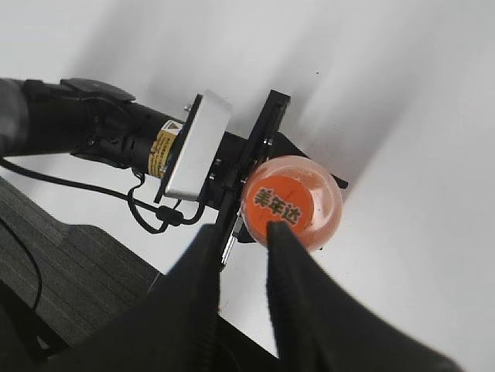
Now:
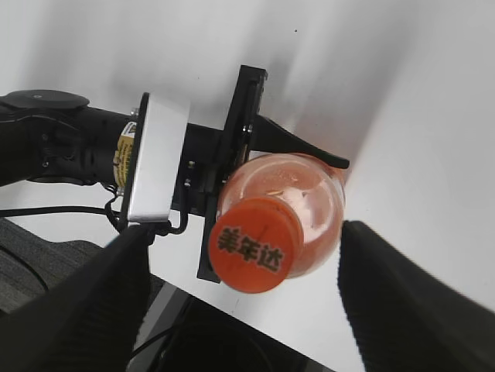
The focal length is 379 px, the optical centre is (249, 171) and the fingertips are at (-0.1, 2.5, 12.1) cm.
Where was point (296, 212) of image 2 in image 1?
[311, 194]
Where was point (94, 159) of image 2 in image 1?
[134, 145]
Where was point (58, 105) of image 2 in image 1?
[113, 95]
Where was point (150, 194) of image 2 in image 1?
[188, 174]
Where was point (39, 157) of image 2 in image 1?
[88, 135]
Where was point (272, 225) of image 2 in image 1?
[296, 191]
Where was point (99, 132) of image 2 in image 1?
[143, 124]
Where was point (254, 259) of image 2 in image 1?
[279, 213]
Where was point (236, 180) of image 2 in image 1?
[259, 173]
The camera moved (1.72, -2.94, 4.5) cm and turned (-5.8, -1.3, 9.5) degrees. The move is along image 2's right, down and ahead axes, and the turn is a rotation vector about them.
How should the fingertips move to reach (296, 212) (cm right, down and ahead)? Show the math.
In image 1: (311, 194)
Lens distortion: small
With the camera's turn undone = (311, 194) rotated by (5.8, 1.3, -9.5) degrees = (320, 144)
Parallax in y = 144 - 212 = -68 px
Pixels from centre = 144 - 171 = -27 px
Depth = (focal length × move down - pixels from centre × move ahead) / parallax = (379 × (-2.94) - (-27) × 4.5) / (-68) = (-1114.26 - (-121.5)) / (-68) = -992.76 / (-68) = 14.6 cm
Right of the camera = (x - centre x) × depth / focal length = (296 - 249) × 14.6 / 379 = 1.8 cm
Down from the camera = (y - centre y) × depth / focal length = (212 - 171) × 14.6 / 379 = 1.6 cm
From the fingertips = (right, down, depth) - fingertips = (1.8, 1.6, 14.6) - (-0.1, 2.5, 12.1) = (1.9, -0.9, 2.5) cm
Between the fingers? no
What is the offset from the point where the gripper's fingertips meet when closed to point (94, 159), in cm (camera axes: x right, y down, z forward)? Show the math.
In image 1: (134, 145)
Lens distortion: small
With the camera's turn undone = (134, 145) rotated by (5.8, 1.3, -9.5) degrees = (136, 125)
Parallax in x = 136 - 94 = 42 px
Pixels from centre = 136 - 249 = -113 px
Depth = (focal length × move right - pixels from centre × move ahead) / parallax = (379 × 1.72 - (-113) × 4.5) / 42 = (651.88 - (-508.5)) / 42 = 1160.38 / 42 = 27.6 cm
Right of the camera = (x - centre x) × depth / focal length = (94 - 249) × 27.6 / 379 = -11.3 cm
Down from the camera = (y - centre y) × depth / focal length = (159 - 171) × 27.6 / 379 = -0.9 cm
From the fingertips = (right, down, depth) - fingertips = (-11.3, -0.9, 27.6) - (-0.1, 2.5, 12.1) = (-11.2, -3.4, 15.5) cm
Between the fingers? no
